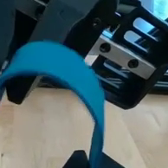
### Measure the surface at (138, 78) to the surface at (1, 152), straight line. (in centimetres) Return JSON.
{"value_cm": 25.1}

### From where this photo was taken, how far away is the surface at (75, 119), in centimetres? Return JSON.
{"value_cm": 46.1}

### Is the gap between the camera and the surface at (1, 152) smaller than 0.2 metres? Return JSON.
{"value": false}

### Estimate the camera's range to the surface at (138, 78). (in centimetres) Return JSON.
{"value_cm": 18.1}

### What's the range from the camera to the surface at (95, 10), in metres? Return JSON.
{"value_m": 0.138}

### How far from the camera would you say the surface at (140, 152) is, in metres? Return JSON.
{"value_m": 0.415}

